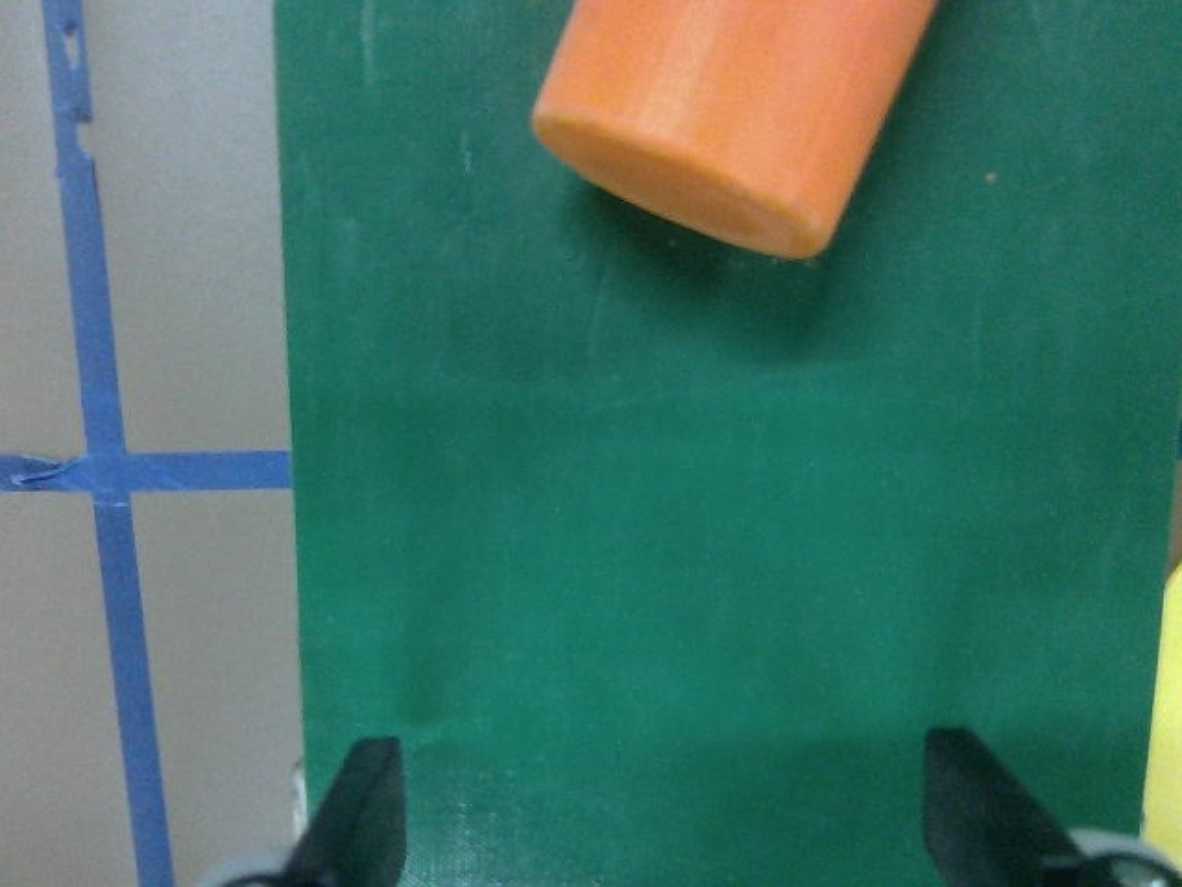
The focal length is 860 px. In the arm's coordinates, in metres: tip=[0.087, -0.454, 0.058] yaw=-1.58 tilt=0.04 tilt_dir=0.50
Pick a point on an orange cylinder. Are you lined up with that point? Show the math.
Orange cylinder: pixel (737, 104)
Spot straight below the gripper: (657, 752)
Offset right in the picture: about 0.010 m
Offset up in the picture: about 0.105 m
Picture right, in the arm's axes = (cos(yaw), sin(yaw)) = (cos(-1.58), sin(-1.58)) = (-0.009, -1.000)
Picture up, in the arm's axes = (-sin(yaw), cos(yaw)) = (1.000, -0.009)
Move = offset right * picture right + offset up * picture up = 0.010 * (-0.009, -1.000) + 0.105 * (1.000, -0.009) = (0.105, -0.011) m
Target = tip + move = (0.087, -0.454) + (0.105, -0.011) = (0.192, -0.465) m
Distance to move = sqrt(0.105^2 + (-0.011)^2) = 0.106 m
Lined up (within 0.02 m)? 0.106 >= 0.02, so no
